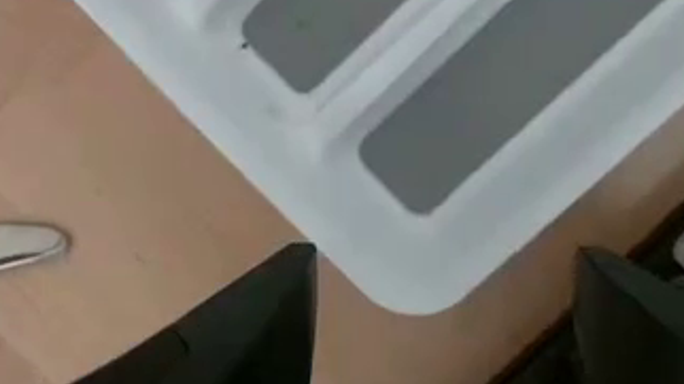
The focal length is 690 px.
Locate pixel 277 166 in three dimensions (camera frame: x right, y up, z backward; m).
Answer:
(-0.019, 0.008, -0.209)

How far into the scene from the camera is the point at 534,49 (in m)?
0.221

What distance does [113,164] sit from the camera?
0.257 metres

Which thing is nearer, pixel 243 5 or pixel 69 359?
pixel 243 5

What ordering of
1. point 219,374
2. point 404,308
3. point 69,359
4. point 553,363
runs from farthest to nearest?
point 69,359 → point 553,363 → point 404,308 → point 219,374

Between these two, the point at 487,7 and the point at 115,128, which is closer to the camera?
the point at 487,7

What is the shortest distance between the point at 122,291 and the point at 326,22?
0.129 metres

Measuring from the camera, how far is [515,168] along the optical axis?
0.225 meters

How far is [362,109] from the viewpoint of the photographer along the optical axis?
0.738 ft

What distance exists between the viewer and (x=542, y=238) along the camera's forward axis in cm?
23.9

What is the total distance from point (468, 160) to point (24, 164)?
0.536 feet

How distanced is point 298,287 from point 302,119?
145mm

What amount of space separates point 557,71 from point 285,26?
0.091 meters

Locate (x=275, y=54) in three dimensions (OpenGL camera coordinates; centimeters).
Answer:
(-2.2, 4.7, -23.1)

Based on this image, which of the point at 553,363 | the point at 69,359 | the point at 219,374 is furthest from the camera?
the point at 69,359

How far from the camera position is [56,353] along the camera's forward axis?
278 mm

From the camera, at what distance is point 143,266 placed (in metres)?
0.264

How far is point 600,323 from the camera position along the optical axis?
9.4 cm

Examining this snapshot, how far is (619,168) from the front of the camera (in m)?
0.230

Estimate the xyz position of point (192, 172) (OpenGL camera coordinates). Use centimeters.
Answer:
(-5.4, 0.7, -25.3)

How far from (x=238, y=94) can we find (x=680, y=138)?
148mm

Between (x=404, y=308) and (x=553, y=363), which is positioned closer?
(x=404, y=308)

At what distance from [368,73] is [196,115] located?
0.190ft
